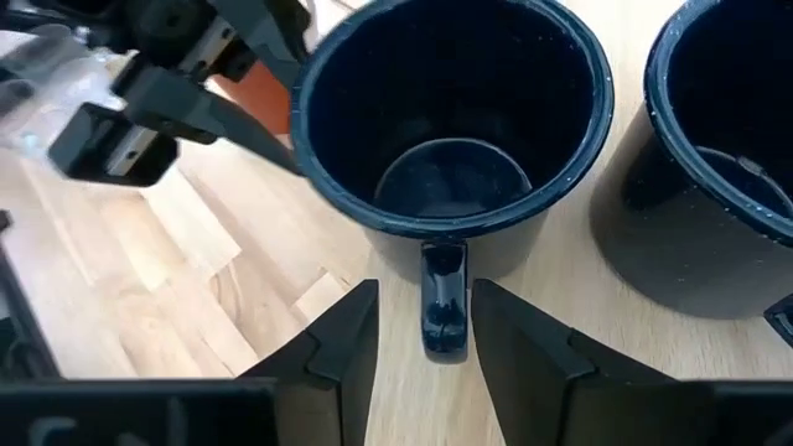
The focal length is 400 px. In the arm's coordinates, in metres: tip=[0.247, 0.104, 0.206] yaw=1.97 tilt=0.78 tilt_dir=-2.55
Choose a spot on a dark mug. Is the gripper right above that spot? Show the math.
Dark mug: pixel (716, 183)
Where the gripper would land: (433, 294)
Error right in the image: about 0.076 m
Error up in the image: about 0.026 m
Image right, in the arm's axes = (cos(yaw), sin(yaw)) = (cos(1.97), sin(1.97)) = (-0.389, 0.921)
Image up, in the arm's axes = (-sin(yaw), cos(yaw)) = (-0.921, -0.389)
Move = error right * image right + error up * image up = 0.076 * (-0.389, 0.921) + 0.026 * (-0.921, -0.389) = (-0.054, 0.060) m
Goal = tip + move = (0.247, 0.104) + (-0.054, 0.060) = (0.193, 0.164) m
Distance to move = sqrt((-0.054)^2 + 0.060^2) = 0.081 m
Lined up (within 0.02 m)? 0.081 >= 0.02, so no
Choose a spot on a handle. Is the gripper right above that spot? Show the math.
Handle: pixel (444, 254)
Where the gripper would land: (433, 294)
Error right in the image: about 0.003 m
Error up in the image: about 0.011 m
Image right, in the arm's axes = (cos(yaw), sin(yaw)) = (cos(1.97), sin(1.97)) = (-0.389, 0.921)
Image up, in the arm's axes = (-sin(yaw), cos(yaw)) = (-0.921, -0.389)
Move = error right * image right + error up * image up = 0.003 * (-0.389, 0.921) + 0.011 * (-0.921, -0.389) = (-0.011, -0.002) m
Goal = tip + move = (0.247, 0.104) + (-0.011, -0.002) = (0.236, 0.102) m
Distance to move = sqrt((-0.011)^2 + (-0.002)^2) = 0.011 m
Lined up (within 0.02 m)? 0.011 < 0.02, so yes
